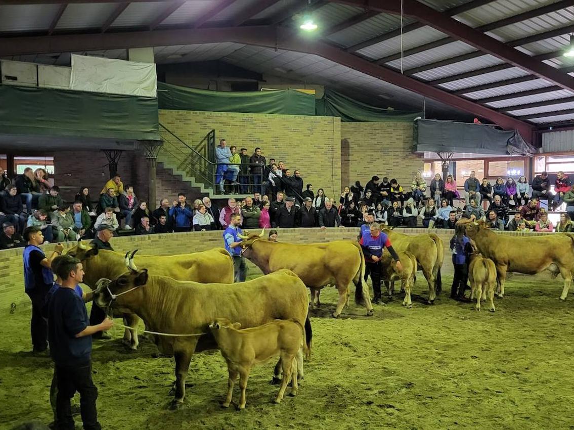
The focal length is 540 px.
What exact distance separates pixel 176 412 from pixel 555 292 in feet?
34.9

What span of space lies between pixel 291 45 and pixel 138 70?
21.0 feet

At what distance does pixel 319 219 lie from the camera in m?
16.9

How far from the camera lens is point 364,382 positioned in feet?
23.3

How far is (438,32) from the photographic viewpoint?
18423 mm

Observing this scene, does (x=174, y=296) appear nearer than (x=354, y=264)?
Yes

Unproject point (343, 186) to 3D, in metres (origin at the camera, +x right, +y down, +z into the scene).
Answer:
(2.58, -1.30, 24.61)

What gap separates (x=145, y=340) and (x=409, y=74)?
17.5 meters

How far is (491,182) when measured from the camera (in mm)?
28364

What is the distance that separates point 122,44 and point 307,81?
33.1 feet

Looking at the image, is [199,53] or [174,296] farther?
[199,53]

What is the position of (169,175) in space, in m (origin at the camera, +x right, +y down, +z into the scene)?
(-4.37, -1.49, 19.93)

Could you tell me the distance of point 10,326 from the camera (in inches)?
382

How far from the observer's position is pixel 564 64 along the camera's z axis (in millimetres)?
18811

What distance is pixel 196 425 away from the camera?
590 centimetres

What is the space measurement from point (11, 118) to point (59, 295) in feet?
39.2

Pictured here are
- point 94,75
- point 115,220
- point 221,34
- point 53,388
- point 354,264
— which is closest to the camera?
point 53,388

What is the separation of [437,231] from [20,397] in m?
12.8

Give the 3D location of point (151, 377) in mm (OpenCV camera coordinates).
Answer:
(-1866, 2234, 7360)

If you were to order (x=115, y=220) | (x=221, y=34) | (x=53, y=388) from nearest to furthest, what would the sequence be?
1. (x=53, y=388)
2. (x=115, y=220)
3. (x=221, y=34)

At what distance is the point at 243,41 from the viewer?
1983 cm

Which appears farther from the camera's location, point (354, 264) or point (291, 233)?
point (291, 233)

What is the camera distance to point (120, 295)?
6226mm
